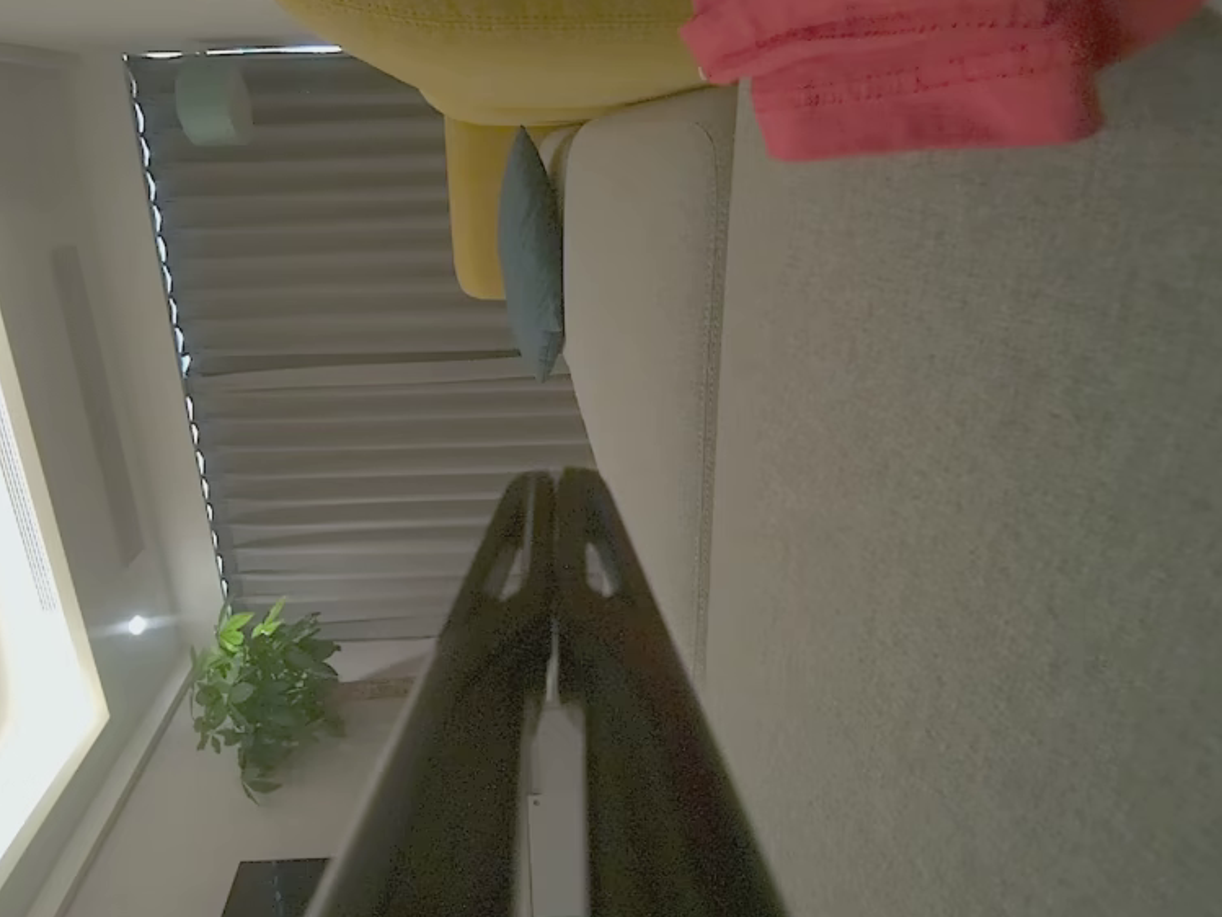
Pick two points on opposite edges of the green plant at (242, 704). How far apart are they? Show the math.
Real size ≈ 75.2 cm
Edges: (197, 744), (320, 637)
Size in pixels = sqrt((320 - 197)^2 + (744 - 637)^2) = 163 px
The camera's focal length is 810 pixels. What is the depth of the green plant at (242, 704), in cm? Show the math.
Depth = focal length * real size / size in pixels = 810 * 75.2 / 163 = 373.7 cm
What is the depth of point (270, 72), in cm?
351.9
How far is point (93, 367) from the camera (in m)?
3.707
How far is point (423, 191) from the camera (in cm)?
372.5
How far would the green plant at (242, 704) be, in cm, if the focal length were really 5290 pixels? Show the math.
Depth = focal length * real size / size in pixels = 5290 * 75.2 / 163 = 2440.5 cm
